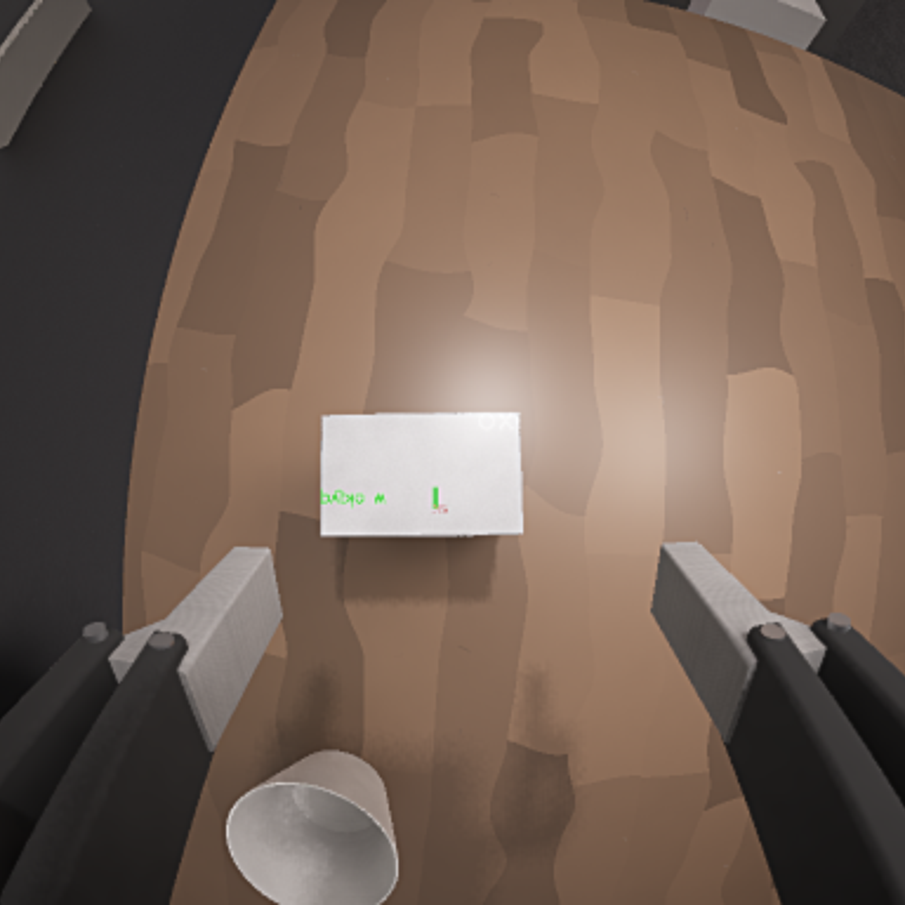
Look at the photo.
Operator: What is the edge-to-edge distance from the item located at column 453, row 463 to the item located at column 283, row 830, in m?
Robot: Approximately 0.133 m.
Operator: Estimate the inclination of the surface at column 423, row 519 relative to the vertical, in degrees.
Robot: Approximately 90°.
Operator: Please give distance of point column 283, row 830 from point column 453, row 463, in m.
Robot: Approximately 0.270 m.
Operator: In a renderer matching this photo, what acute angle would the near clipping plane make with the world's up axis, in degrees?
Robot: Approximately 82°.
